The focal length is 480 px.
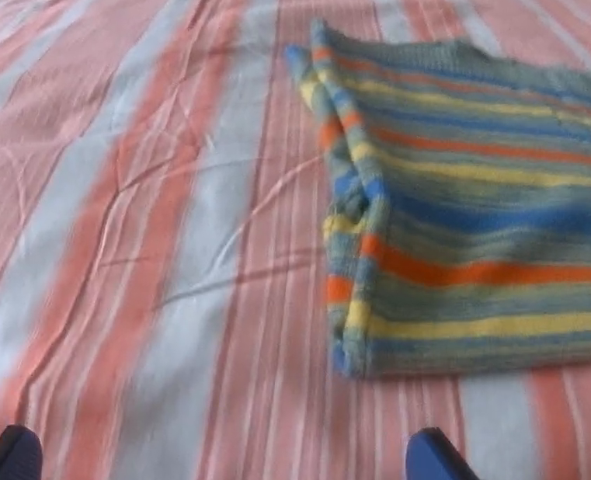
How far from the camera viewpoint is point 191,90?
0.917 feet

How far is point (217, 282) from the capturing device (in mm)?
180

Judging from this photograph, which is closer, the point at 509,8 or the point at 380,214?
the point at 380,214

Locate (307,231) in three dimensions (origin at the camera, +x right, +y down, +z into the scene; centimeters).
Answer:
(0.5, -0.4, 19.9)

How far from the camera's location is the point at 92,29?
364 millimetres

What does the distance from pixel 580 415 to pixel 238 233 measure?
15.2cm

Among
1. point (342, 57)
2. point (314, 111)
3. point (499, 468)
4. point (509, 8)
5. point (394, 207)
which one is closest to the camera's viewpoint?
point (499, 468)

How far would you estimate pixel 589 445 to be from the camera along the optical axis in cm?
13.3

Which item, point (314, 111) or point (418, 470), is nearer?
point (418, 470)

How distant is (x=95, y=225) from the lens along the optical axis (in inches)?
7.92

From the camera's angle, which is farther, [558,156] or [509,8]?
[509,8]

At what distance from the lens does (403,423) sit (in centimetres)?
14.2

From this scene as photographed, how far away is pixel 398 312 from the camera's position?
0.163 m

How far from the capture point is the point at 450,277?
0.580ft

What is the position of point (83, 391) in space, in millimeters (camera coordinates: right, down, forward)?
(-72, 51, 147)

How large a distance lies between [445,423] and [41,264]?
0.564 ft

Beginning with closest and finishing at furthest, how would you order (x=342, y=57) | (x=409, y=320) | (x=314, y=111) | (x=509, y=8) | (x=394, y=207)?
(x=409, y=320)
(x=394, y=207)
(x=314, y=111)
(x=342, y=57)
(x=509, y=8)

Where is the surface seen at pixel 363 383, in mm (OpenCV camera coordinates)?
(23, 46, 153)

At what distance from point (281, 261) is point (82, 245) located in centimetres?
8.7

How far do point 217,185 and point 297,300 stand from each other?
0.242ft

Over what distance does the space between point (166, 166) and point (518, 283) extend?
0.168 m

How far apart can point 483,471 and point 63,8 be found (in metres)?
0.525

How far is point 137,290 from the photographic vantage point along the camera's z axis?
17.7 centimetres
